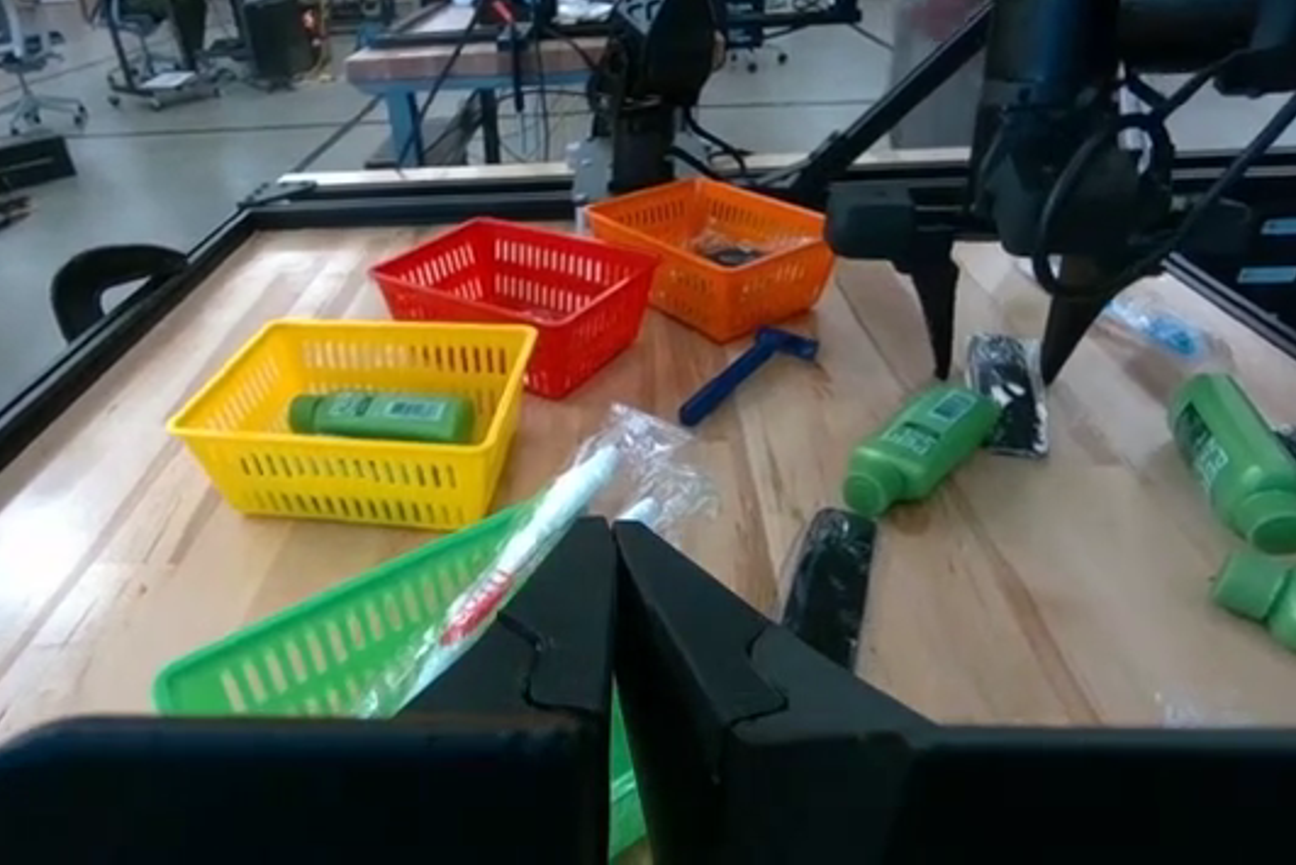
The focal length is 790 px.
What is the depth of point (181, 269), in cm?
62.3
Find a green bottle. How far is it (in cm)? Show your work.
Pixel: (934, 434)
Opposite edges: (892, 419), (942, 479)
Size in pixels = sqrt((942 - 892)^2 + (479 - 419)^2) = 78 px
Actual size ≈ 3.6 cm
Distance from the camera = focal length * actual size / size in pixels = 790 * 3.6 / 78 = 36.5 cm
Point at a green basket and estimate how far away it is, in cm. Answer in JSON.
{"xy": [295, 668], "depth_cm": 26.3}
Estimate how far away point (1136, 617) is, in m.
0.304
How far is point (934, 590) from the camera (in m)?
0.323
